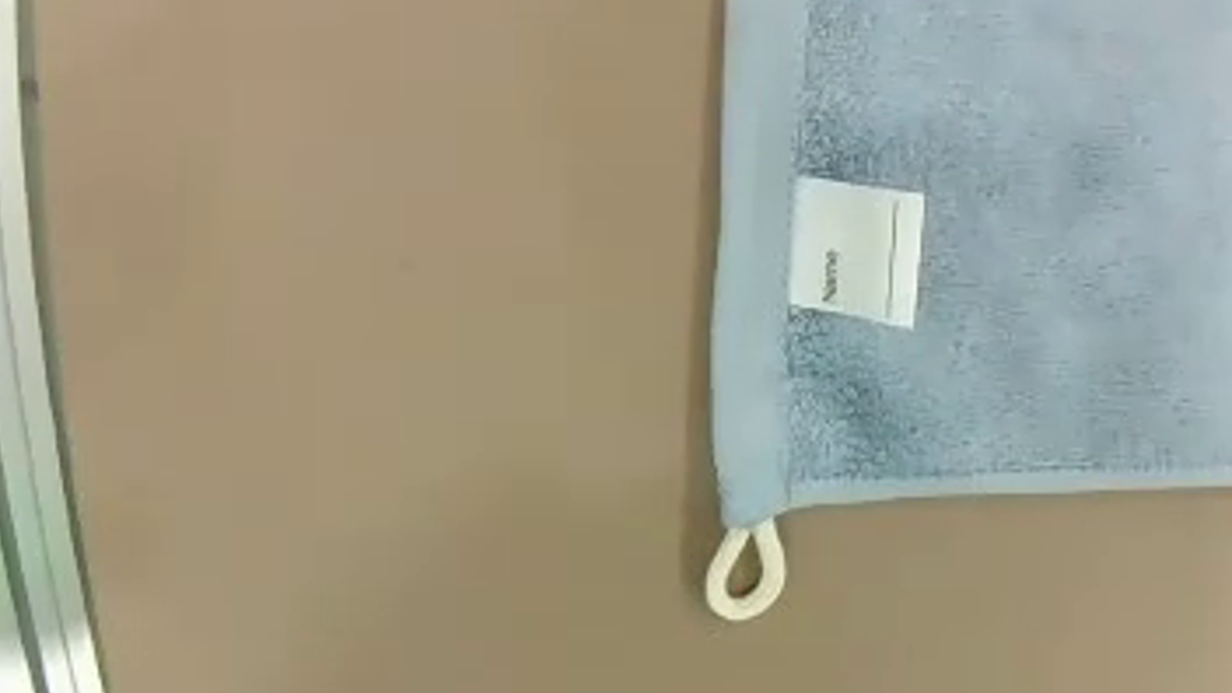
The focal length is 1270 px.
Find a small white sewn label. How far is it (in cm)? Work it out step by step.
Location: (855, 243)
Edge pixels: (792, 247), (917, 258)
Apparent size = √((917 - 792)² + (258 - 247)²) = 125 px
Physical size ≈ 3.0 cm
Distance from the camera = focal length × physical size / apparent size = 1270 × 3.0 / 125 = 30.5 cm
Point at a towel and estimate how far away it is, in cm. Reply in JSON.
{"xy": [1226, 8], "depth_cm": 28.6}
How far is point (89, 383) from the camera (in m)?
0.279
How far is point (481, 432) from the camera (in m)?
0.303
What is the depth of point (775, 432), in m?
0.315
